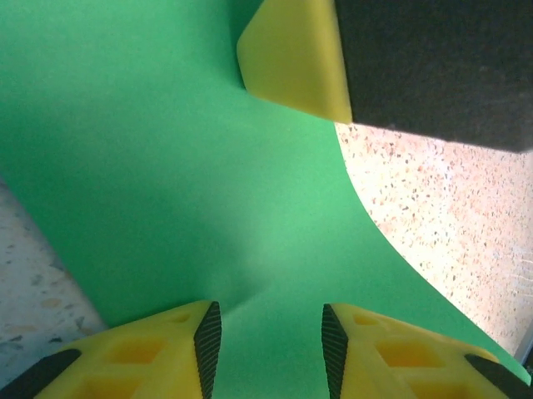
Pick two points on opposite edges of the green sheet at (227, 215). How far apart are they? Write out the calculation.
Actual span ≈ 9.0 cm
Edges: (98, 310), (335, 138)
Span in pixels = √((335 - 98)² + (310 - 138)²) = 293 px
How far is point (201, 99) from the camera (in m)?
0.085
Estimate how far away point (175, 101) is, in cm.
8.1
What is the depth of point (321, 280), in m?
0.118
